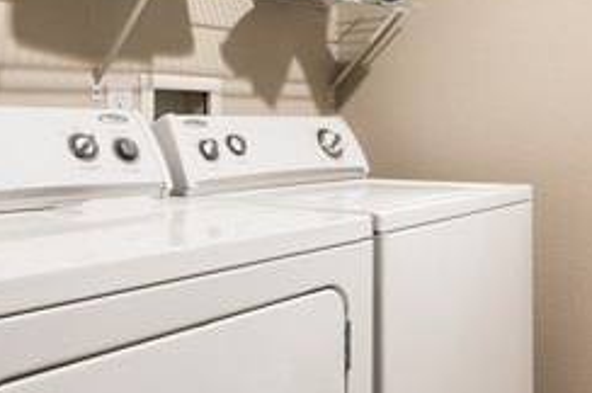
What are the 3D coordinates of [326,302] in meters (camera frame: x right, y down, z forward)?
(0.05, 0.16, 1.17)

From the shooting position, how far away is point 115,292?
852mm

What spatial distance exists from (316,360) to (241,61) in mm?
1260

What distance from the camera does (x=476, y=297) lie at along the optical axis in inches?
63.8

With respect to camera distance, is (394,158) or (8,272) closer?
(8,272)

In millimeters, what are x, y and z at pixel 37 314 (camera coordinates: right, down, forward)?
(-252, 118, 778)

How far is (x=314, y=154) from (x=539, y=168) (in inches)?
24.3

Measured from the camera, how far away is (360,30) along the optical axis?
251 centimetres

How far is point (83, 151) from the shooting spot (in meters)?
1.48

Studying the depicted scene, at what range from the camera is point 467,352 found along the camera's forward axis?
1577mm

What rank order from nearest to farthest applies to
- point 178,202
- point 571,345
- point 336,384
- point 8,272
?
point 8,272 → point 336,384 → point 178,202 → point 571,345

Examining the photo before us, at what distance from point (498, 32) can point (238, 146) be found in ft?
2.79

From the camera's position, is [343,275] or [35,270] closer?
[35,270]

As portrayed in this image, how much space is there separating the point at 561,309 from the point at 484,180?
0.43 metres

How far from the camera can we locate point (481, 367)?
1636mm

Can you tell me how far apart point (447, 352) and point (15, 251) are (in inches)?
35.1

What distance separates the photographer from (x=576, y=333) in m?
1.99

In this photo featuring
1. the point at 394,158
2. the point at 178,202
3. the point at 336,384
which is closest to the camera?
the point at 336,384

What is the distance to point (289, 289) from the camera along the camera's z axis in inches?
43.3

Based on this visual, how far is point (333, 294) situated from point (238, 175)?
0.62m

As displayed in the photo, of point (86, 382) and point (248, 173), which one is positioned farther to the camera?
point (248, 173)

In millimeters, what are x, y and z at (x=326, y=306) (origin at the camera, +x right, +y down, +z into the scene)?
(48, 169, 1167)

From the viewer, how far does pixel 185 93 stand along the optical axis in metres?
2.08
